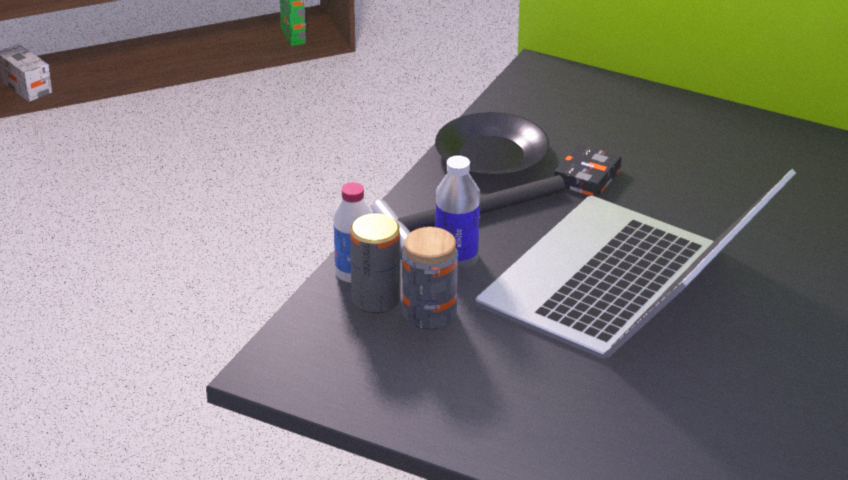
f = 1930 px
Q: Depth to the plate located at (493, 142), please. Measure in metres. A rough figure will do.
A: The camera is 2.9 m from the plate located at (493, 142).
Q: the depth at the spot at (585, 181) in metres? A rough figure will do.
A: Maybe 2.8 m.
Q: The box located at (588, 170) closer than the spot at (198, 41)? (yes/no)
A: yes
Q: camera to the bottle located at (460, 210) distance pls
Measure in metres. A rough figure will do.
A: Around 2.6 m.
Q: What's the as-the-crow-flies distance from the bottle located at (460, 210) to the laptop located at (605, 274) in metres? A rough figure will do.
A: It comes to 0.2 m.
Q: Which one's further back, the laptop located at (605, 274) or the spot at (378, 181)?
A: Farther: the spot at (378, 181)
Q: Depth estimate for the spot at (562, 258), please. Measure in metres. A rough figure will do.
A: 2.7 m.
